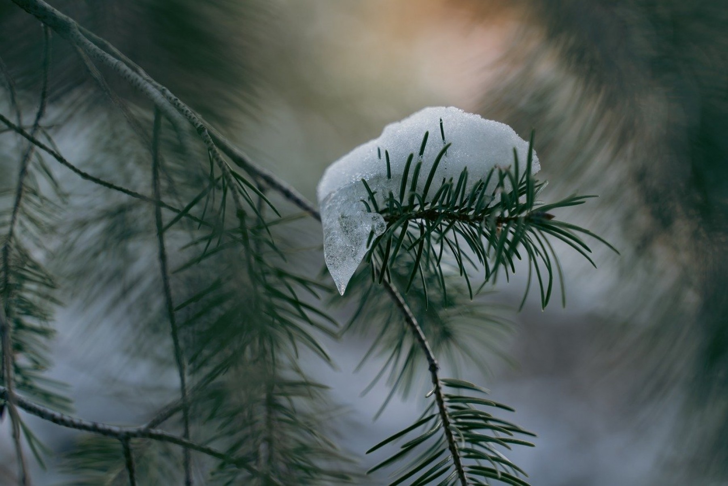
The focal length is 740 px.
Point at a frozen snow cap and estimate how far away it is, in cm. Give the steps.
Pixel: (398, 146)
Endpoints: (324, 227), (496, 122)
Size in the image = √((496 - 324)² + (227 - 122)²) = 202 px
Actual size ≈ 6.4 cm
Distance = focal length × actual size / size in the image = 740 × 6.4 / 202 = 23.4 cm
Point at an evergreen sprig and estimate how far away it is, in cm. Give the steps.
Pixel: (473, 228)
Endpoints: (364, 204), (615, 250)
Size in the image = √((615 - 364)² + (250 - 204)²) = 255 px
Actual size ≈ 7.5 cm
Distance = focal length × actual size / size in the image = 740 × 7.5 / 255 = 21.8 cm
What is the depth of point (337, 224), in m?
0.235
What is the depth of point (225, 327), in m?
0.203
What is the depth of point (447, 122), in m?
0.242
